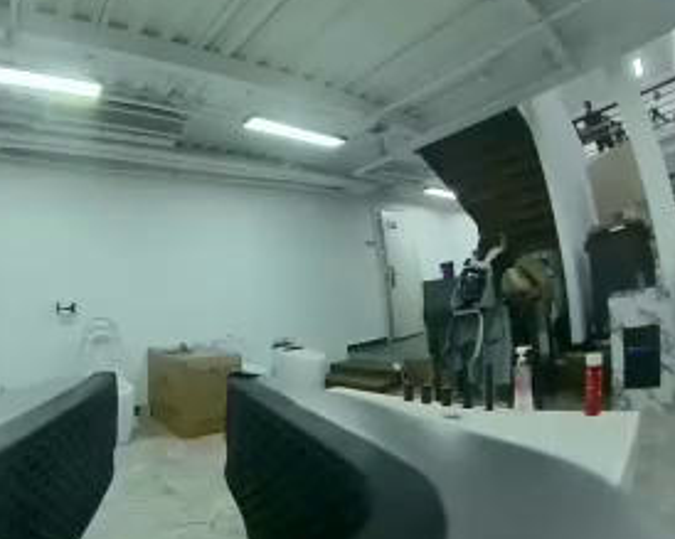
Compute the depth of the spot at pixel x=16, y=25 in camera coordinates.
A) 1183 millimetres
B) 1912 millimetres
A
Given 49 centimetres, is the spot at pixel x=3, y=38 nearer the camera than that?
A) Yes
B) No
B
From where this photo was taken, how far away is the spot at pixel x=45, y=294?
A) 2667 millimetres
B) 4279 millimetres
A
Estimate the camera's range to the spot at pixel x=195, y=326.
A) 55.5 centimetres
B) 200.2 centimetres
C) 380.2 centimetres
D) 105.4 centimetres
C
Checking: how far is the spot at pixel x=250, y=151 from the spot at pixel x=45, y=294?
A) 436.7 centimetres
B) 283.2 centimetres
B
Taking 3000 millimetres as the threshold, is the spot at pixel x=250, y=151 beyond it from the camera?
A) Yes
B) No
A
